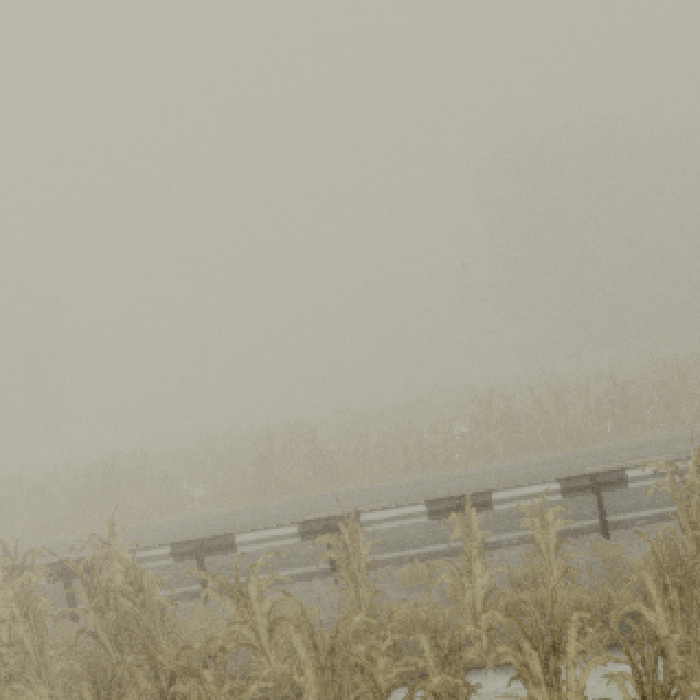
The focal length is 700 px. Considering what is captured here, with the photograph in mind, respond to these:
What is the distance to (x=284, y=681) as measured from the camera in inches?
283

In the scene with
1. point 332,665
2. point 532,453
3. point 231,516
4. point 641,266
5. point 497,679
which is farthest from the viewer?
point 641,266

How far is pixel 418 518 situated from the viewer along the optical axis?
34.6ft

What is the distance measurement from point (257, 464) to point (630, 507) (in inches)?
480

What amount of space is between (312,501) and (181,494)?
20.6 feet

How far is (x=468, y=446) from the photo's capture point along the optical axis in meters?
22.4

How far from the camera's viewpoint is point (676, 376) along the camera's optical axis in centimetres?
1989

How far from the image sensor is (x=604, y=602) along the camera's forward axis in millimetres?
7370

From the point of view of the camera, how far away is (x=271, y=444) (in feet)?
70.6

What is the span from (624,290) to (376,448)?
31808 mm

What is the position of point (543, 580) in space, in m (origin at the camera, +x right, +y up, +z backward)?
(2.35, -2.81, -8.24)

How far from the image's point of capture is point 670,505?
10571mm

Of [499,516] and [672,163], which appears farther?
[672,163]

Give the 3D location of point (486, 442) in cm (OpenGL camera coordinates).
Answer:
(414, -285, -2082)

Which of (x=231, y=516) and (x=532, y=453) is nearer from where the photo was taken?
(x=231, y=516)

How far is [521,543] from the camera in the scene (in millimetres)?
10402

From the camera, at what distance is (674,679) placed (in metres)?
4.20

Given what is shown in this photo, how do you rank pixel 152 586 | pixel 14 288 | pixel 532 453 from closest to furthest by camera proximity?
1. pixel 152 586
2. pixel 532 453
3. pixel 14 288

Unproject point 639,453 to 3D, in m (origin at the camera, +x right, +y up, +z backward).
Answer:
(6.33, -2.30, -14.90)

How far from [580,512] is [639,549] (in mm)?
1837

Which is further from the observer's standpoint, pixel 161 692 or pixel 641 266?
pixel 641 266
